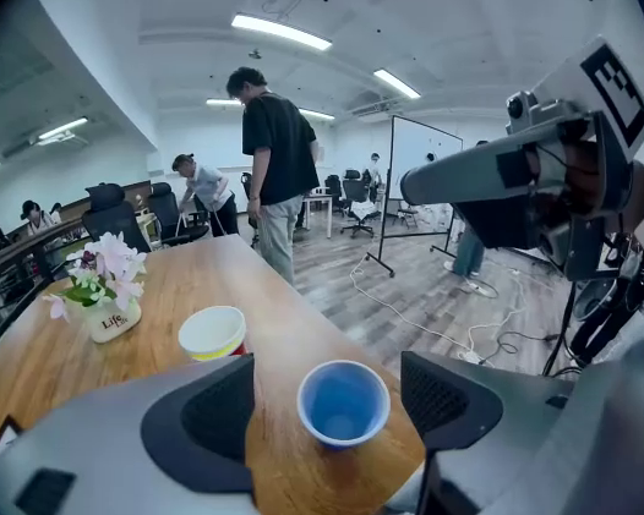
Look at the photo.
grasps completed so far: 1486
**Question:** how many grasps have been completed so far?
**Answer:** 1486 grasps have been completed so far.

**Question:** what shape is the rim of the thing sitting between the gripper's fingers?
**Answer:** round, like a circle

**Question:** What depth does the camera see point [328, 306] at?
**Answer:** Around 5.2 feet.

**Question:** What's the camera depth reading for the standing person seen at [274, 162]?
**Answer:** Roughly 3.3 feet from the viewpoint.

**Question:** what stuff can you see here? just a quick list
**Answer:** two cups, potted flowers, wooden table, gripper, robot arm, office chairs, whiteboard, people, cables

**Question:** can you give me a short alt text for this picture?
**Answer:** a robot gripper reaches over a wooden table in a busy office with people in the background.

